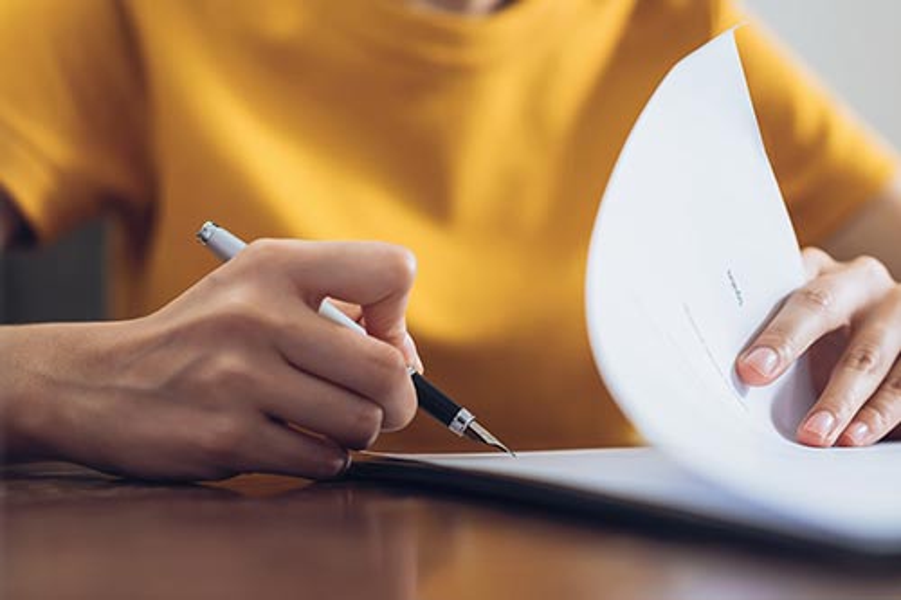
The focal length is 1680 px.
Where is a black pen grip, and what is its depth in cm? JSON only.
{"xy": [435, 400], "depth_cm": 58.7}
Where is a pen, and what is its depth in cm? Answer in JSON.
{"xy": [330, 312], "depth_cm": 58.7}
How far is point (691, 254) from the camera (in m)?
0.57
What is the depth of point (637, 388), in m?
0.49
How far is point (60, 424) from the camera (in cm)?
59.6
